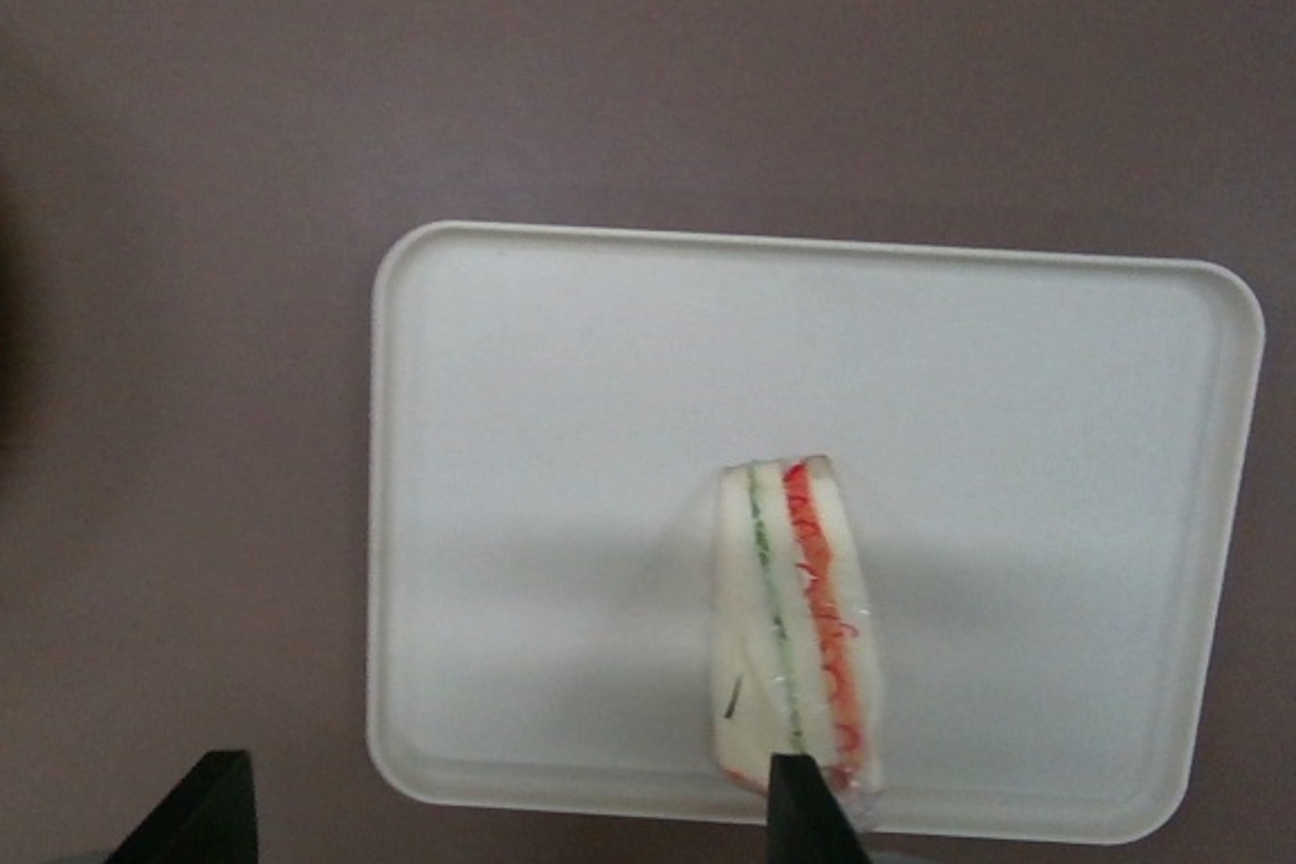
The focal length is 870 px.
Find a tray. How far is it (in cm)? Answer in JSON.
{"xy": [535, 497], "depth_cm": 39.6}
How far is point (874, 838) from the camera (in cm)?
41.6
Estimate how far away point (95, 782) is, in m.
0.424
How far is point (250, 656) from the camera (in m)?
0.413
